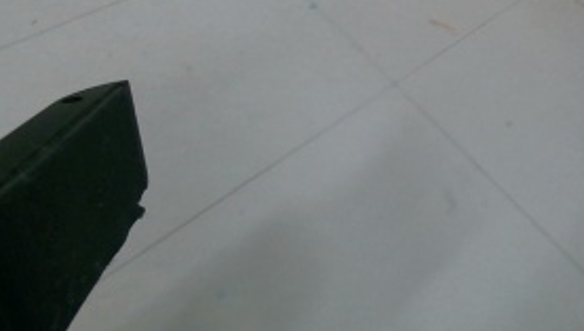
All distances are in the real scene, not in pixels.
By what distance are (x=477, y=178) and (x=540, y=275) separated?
1.53 inches

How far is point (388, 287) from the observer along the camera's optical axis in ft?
0.467

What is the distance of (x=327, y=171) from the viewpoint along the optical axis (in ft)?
0.520

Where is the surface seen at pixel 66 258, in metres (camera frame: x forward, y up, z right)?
(0.069, -0.013, -0.031)

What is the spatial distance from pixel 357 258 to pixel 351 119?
5.2cm

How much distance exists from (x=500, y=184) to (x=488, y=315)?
48 millimetres

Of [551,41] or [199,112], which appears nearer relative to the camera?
[199,112]

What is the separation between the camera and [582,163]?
0.168 metres

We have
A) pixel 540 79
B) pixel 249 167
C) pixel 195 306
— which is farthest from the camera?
pixel 540 79

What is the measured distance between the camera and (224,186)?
0.504 feet

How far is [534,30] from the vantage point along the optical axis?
197 millimetres

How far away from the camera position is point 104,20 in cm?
18.0

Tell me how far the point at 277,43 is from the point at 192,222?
0.079 meters

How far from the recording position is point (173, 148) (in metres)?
0.158

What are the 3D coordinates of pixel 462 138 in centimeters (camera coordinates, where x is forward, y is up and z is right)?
(16.9, 1.0, 6.5)

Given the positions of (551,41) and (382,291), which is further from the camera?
(551,41)

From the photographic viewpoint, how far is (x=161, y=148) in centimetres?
15.8

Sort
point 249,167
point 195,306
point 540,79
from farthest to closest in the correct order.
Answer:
1. point 540,79
2. point 249,167
3. point 195,306

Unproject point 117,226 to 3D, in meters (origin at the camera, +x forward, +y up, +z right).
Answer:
(0.079, -0.010, -0.028)

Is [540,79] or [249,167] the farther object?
[540,79]

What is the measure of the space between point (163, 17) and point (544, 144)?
158mm

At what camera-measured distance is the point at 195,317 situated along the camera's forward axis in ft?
0.444
